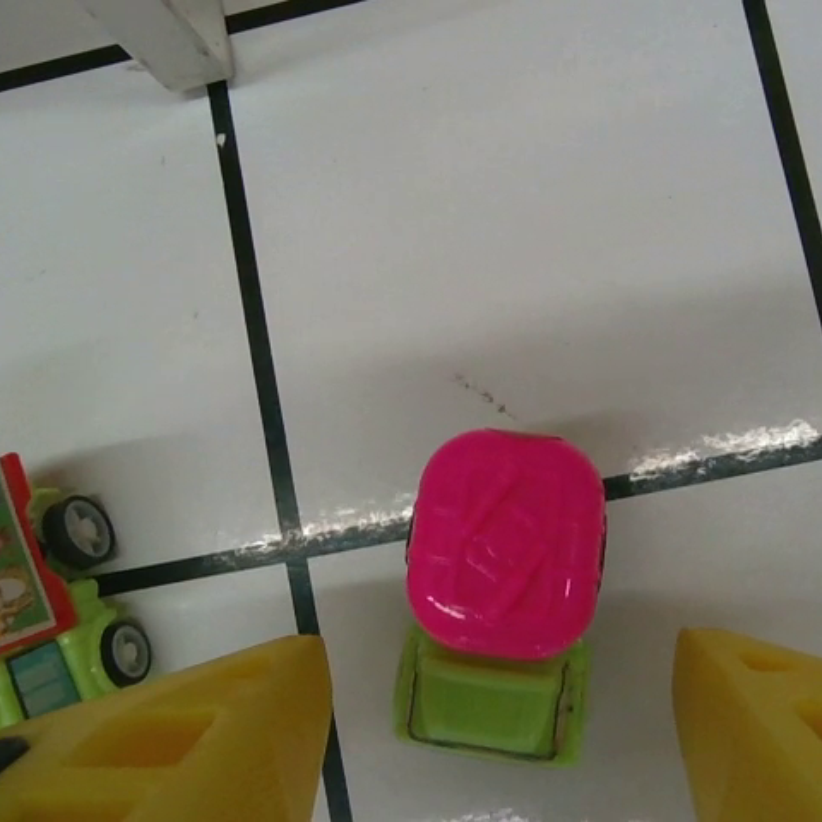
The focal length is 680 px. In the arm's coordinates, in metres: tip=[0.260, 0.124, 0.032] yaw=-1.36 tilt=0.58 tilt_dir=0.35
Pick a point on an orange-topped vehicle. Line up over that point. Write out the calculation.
Orange-topped vehicle: pixel (5, 600)
Spot straight below the gripper: (499, 667)
Offset right in the picture ≈ -0.070 m
Offset up in the picture ≈ 0.010 m
Picture right, in the arm's axes = (cos(yaw), sin(yaw)) = (cos(-1.36), sin(-1.36)) = (0.209, -0.978)
Picture up, in the arm's axes = (-sin(yaw), cos(yaw)) = (0.978, 0.209)
Move = offset right * picture right + offset up * picture up = -0.070 * (0.209, -0.978) + 0.010 * (0.978, 0.209) = (-0.005, 0.071) m
Goal = tip + move = (0.260, 0.124) + (-0.005, 0.071) = (0.255, 0.195) m
Length of the move = sqrt((-0.005)^2 + 0.071^2) = 0.071 m
Lined up before the move (within 0.02 m)? 0.071 >= 0.02, so no
